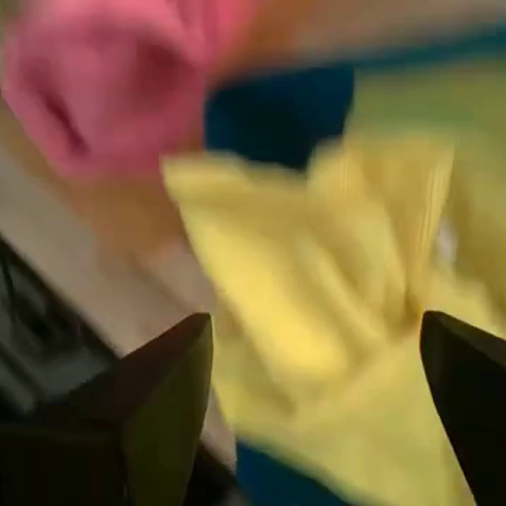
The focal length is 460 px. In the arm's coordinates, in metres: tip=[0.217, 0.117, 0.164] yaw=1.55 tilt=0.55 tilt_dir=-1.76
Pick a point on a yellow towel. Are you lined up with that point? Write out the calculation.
Yellow towel: at (329, 271)
Spot straight below the gripper: (454, 225)
Error right in the image ≈ -0.045 m
Error up in the image ≈ -0.019 m
Image right, in the arm's axes = (cos(yaw), sin(yaw)) = (cos(1.55), sin(1.55)) = (0.021, 1.000)
Image up, in the arm's axes = (-sin(yaw), cos(yaw)) = (-1.000, 0.021)
Move = error right × image right + error up × image up = -0.045 × (0.021, 1.000) + (-0.019) × (-1.000, 0.021) = (0.018, -0.045) m
Goal = tip + move = (0.217, 0.117) + (0.018, -0.045) = (0.235, 0.072) m
Length of the move = √(0.018² + (-0.045)²) = 0.048 m
Lined up (within 0.02 m)? 0.048 ≥ 0.02, so no
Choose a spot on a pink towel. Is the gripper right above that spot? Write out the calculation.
Pink towel: at (107, 58)
Spot straight below the gripper: (454, 225)
Error right in the image ≈ -0.203 m
Error up in the image ≈ 0.089 m
Image right, in the arm's axes = (cos(yaw), sin(yaw)) = (cos(1.55), sin(1.55)) = (0.021, 1.000)
Image up, in the arm's axes = (-sin(yaw), cos(yaw)) = (-1.000, 0.021)
Move = error right × image right + error up × image up = -0.203 × (0.021, 1.000) + 0.089 × (-1.000, 0.021) = (-0.093, -0.201) m
Goal = tip + move = (0.217, 0.117) + (-0.093, -0.201) = (0.124, -0.084) m
Length of the move = √((-0.093)² + (-0.201)²) = 0.221 m
Lined up (within 0.02 m)? 0.221 ≥ 0.02, so no
